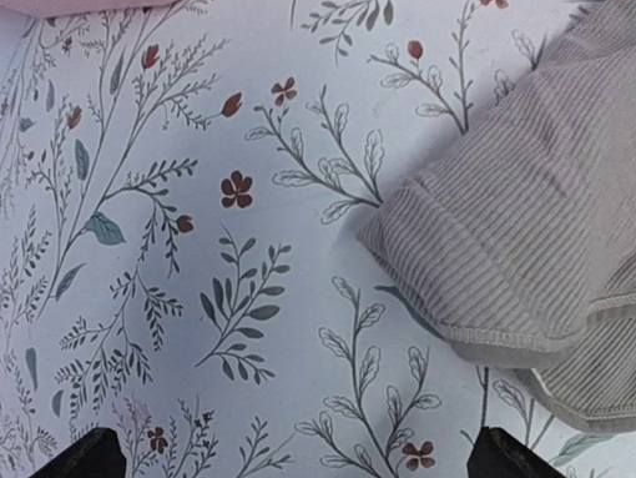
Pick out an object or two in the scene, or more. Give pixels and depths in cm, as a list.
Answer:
- briefs [561, 211]: 8.9 cm

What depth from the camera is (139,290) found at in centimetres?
19.5

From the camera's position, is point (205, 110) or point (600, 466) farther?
point (205, 110)

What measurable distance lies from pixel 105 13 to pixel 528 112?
0.270 metres

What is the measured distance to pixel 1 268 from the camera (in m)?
0.272

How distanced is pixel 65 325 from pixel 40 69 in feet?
0.679

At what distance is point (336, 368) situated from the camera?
0.148m

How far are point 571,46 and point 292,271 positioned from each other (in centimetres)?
13.1

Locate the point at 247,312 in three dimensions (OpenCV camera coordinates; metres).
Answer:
(-0.028, 0.029, 0.166)

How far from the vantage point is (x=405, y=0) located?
5.78 inches

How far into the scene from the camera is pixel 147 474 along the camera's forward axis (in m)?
0.186

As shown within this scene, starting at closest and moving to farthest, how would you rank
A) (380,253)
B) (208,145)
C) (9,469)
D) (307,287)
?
(380,253), (307,287), (208,145), (9,469)

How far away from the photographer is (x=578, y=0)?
11.8 cm

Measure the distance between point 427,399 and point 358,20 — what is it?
14.4 cm

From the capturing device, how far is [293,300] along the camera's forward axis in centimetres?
15.8

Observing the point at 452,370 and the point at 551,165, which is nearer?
the point at 551,165

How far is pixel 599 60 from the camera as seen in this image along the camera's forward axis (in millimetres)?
91

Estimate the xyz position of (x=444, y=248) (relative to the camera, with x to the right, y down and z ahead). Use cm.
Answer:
(3.0, 0.2, 9.9)
